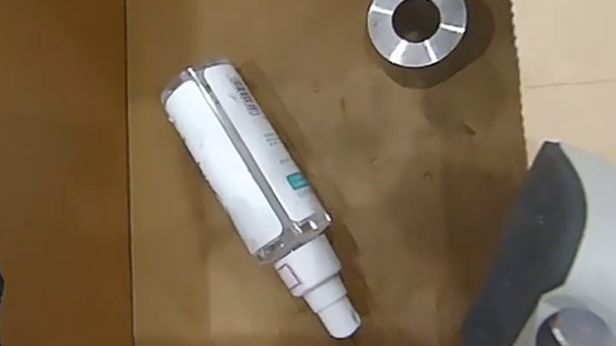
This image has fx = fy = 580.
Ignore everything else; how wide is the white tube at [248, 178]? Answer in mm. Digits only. 40
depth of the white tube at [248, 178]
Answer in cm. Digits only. 26
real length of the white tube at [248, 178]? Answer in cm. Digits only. 14
